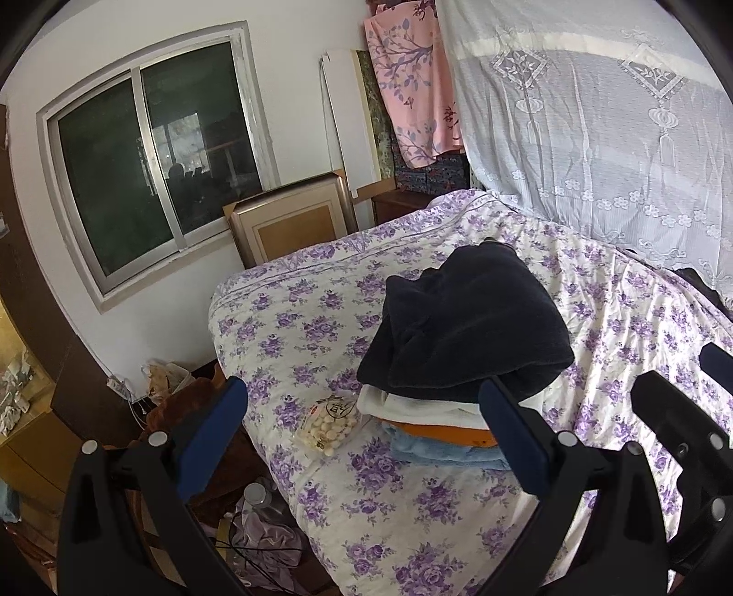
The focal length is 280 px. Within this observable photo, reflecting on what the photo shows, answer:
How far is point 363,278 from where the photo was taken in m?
0.666

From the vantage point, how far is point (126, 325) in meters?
1.139

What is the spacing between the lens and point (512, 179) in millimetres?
831

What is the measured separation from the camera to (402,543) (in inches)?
8.56

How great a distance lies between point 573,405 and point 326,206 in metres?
1.393

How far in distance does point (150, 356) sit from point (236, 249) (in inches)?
32.39

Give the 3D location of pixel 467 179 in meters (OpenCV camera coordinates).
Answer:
(0.488, -0.569, 1.173)

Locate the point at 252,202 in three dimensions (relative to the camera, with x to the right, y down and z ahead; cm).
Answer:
(-54.6, -48.7, 126.1)

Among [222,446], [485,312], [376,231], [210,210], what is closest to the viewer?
[222,446]

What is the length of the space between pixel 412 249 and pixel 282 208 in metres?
0.864

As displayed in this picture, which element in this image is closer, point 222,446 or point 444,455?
point 222,446

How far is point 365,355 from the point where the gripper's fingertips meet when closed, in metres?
0.126

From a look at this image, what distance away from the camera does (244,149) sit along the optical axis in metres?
1.221

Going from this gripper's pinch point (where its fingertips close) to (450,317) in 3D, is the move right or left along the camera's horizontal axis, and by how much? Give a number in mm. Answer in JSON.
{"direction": "right", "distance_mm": 77}

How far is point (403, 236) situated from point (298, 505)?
0.722 metres

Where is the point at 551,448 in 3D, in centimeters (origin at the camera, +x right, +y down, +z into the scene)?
(5.6, 4.4, 6.2)

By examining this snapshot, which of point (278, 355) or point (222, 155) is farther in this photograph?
point (222, 155)

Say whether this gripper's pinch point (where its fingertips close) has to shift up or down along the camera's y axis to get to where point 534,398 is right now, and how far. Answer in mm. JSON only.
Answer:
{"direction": "down", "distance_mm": 52}

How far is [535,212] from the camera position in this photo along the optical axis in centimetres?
80.7

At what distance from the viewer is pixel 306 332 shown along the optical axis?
1.738 feet

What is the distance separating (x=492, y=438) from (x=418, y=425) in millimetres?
81

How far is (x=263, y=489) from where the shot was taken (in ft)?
1.387

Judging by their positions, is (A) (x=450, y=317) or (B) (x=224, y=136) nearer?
(A) (x=450, y=317)

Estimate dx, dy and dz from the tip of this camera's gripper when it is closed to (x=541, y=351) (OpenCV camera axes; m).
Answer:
(0.125, 0.000, 0.037)

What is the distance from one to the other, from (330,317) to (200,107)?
4.309 feet

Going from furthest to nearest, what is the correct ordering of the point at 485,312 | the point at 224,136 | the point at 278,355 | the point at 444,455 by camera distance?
the point at 224,136, the point at 278,355, the point at 444,455, the point at 485,312

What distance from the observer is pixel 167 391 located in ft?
3.679
